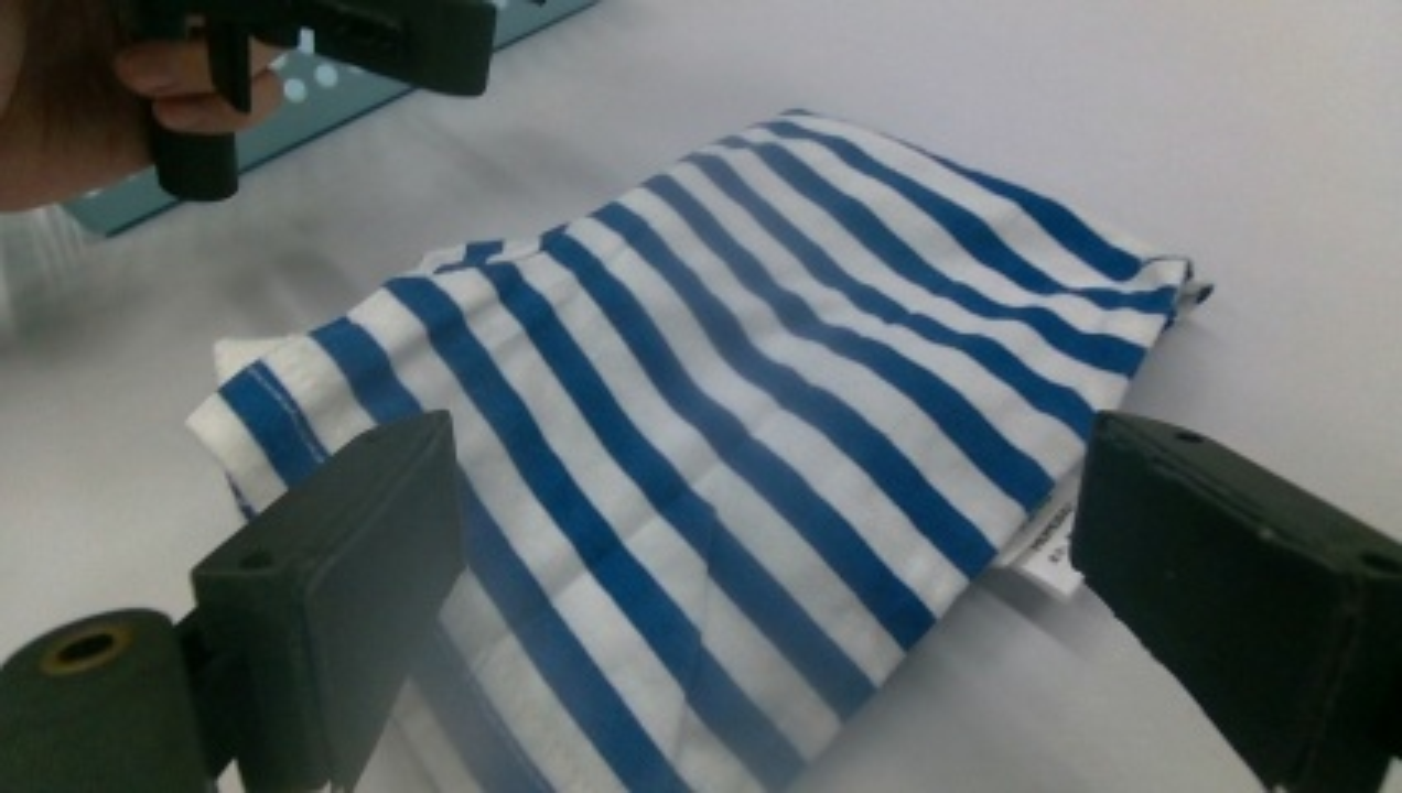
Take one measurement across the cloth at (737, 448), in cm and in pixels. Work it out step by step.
Actual span ≈ 13.8 cm
Edge pixels: (631, 192), (848, 714)
Span in the image = sqrt((848 - 631)^2 + (714 - 192)^2) = 565 px
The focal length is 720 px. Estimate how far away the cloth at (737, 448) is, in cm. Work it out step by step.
Depth = focal length * actual span / span in the image = 720 * 13.8 / 565 = 17.6 cm
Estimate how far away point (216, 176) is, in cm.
24.2
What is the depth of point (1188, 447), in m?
0.08
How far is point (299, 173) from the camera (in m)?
0.32
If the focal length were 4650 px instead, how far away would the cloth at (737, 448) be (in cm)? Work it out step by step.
Depth = focal length * actual span / span in the image = 4650 * 13.8 / 565 = 113.6 cm
